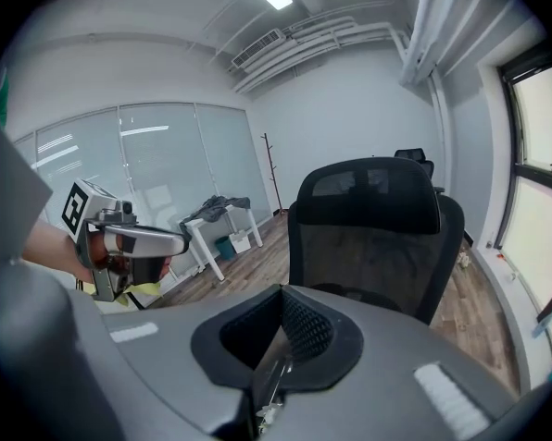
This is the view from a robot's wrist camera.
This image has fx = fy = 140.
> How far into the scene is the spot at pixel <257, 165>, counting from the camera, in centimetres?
264.0cm
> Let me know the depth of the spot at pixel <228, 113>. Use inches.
79.0in
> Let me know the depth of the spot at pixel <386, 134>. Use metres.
1.442m
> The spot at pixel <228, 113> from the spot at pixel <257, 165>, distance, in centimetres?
109.2cm
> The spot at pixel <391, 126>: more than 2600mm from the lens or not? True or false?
false
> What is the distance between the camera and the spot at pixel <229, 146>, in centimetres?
212.5cm
